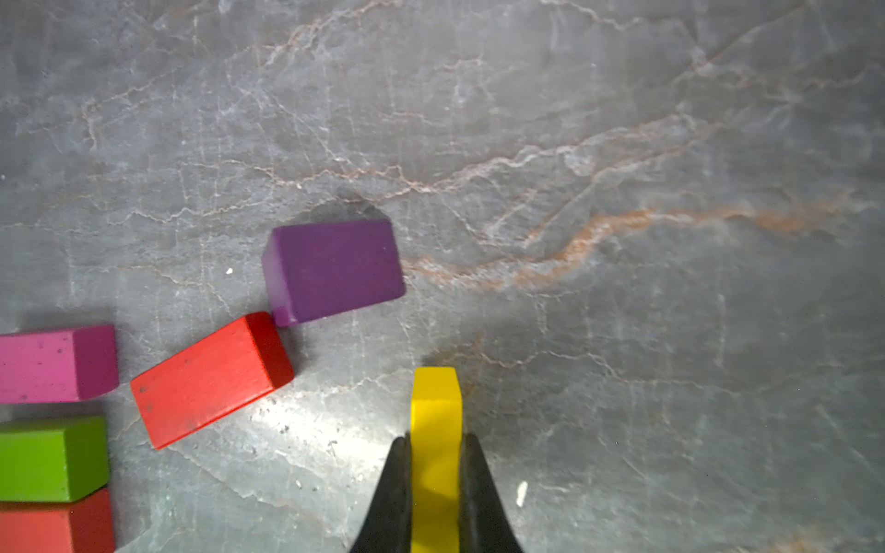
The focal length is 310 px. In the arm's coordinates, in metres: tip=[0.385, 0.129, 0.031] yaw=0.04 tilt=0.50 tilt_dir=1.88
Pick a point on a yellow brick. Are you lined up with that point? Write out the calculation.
Yellow brick: pixel (436, 402)
Spot straight below the gripper: (435, 451)
Error right in the image ≈ 0.001 m
Error up in the image ≈ 0.017 m
Image right, in the arm's axes = (cos(yaw), sin(yaw)) = (cos(0.04), sin(0.04)) = (0.999, 0.040)
Image up, in the arm's axes = (-sin(yaw), cos(yaw)) = (-0.040, 0.999)
Move = error right * image right + error up * image up = 0.001 * (0.999, 0.040) + 0.017 * (-0.040, 0.999) = (0.000, 0.017) m
Goal = tip + move = (0.385, 0.129) + (0.000, 0.017) = (0.385, 0.146) m
Length of the move = sqrt(0.000^2 + 0.017^2) = 0.017 m
Lined up (within 0.02 m)? 0.017 < 0.02, so yes
